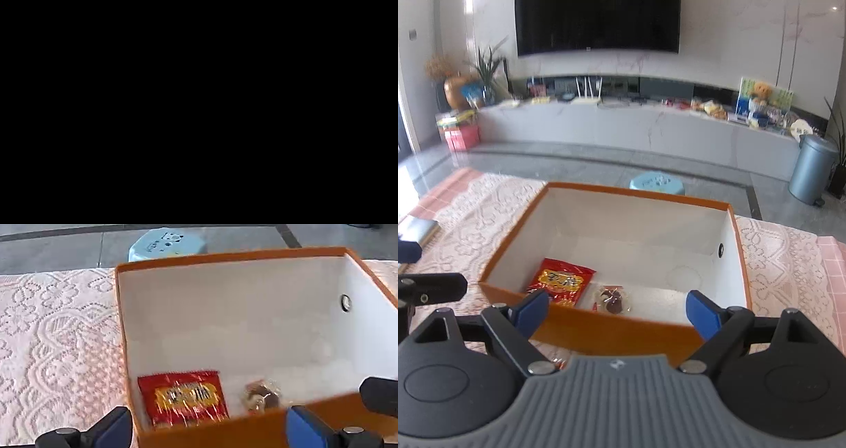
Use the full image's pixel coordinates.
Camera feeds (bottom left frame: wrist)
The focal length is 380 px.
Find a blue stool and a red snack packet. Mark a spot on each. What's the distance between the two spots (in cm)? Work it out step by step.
Blue stool: at (167, 243), depth: about 112.8 cm
Red snack packet: at (185, 399), depth: about 37.3 cm
Gap across the image: about 33.4 cm
Depth gap = 112.8 - 37.3 = 75.5 cm
Distance = sqrt(gap across the image^2 + depth gap^2) = sqrt(33.4^2 + 75.5^2) = 82.6 cm
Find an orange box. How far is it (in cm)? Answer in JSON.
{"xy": [233, 259], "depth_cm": 42.0}
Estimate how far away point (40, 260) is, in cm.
130.4
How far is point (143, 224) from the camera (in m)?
1.518
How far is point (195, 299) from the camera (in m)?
0.441
